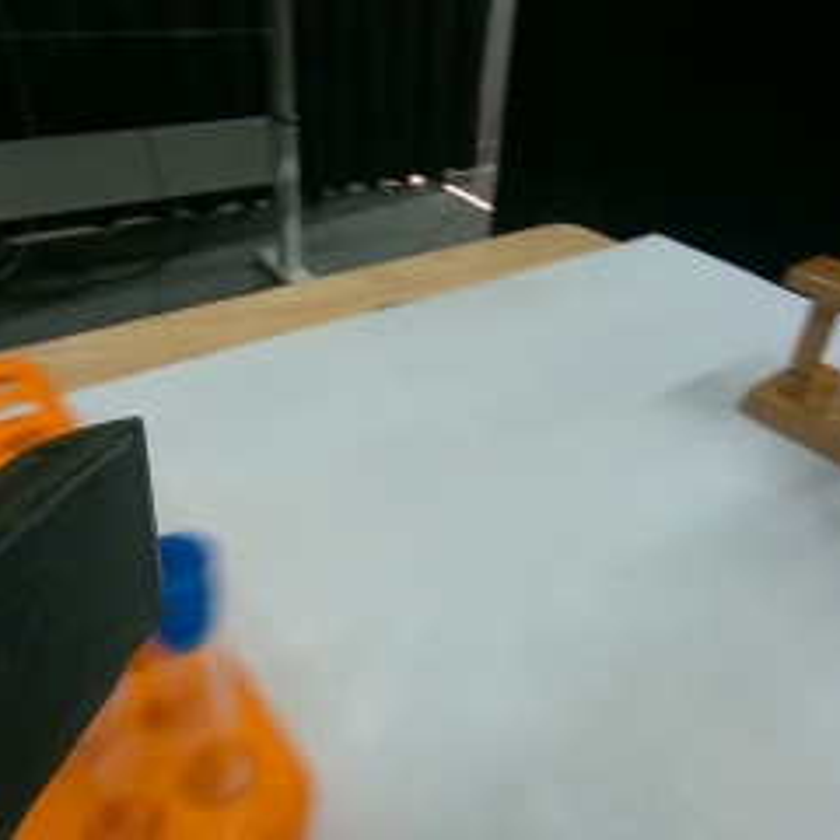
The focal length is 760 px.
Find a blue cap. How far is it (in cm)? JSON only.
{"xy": [190, 593], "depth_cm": 13.9}
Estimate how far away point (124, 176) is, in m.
1.61
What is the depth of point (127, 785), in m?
0.17
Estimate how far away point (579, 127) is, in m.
1.41
